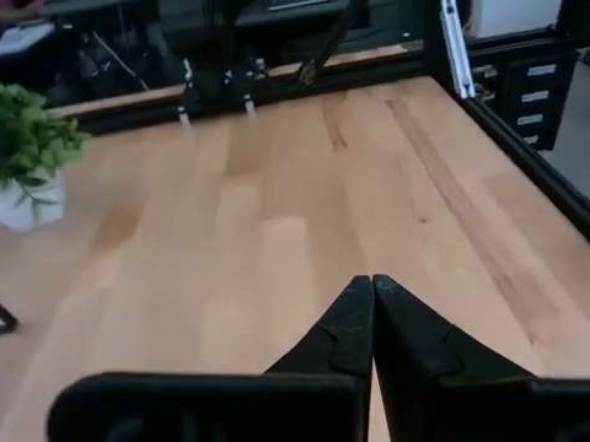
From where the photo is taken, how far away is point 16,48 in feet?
5.48

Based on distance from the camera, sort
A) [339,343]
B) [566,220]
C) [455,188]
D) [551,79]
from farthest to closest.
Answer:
[551,79], [455,188], [566,220], [339,343]

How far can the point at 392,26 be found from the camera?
35.16 inches

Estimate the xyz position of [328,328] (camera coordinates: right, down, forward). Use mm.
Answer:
(6, 20, 72)

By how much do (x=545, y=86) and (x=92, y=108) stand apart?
0.81 meters

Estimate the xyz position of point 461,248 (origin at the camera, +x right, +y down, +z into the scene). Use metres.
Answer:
(0.148, 0.025, 0.343)

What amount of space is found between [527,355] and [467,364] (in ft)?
0.81

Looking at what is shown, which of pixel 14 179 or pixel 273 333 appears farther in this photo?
pixel 14 179

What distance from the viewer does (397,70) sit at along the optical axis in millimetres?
652

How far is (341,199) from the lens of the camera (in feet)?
1.41

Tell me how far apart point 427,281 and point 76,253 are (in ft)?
1.18

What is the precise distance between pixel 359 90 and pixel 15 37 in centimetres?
182.9

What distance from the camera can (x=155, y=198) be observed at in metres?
0.50

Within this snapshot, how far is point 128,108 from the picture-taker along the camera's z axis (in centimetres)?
71.1

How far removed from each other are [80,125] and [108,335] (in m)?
0.48

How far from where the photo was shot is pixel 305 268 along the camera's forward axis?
35.9cm

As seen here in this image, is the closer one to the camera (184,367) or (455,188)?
(184,367)

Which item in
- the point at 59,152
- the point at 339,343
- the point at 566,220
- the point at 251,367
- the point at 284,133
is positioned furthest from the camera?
the point at 284,133

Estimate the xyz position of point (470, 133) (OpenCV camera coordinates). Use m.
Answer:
(0.222, -0.112, 0.491)

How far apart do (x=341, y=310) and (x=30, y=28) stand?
7.729ft

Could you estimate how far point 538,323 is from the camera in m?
0.27

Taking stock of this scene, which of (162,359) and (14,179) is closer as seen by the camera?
(162,359)

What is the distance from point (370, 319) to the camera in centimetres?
7.6
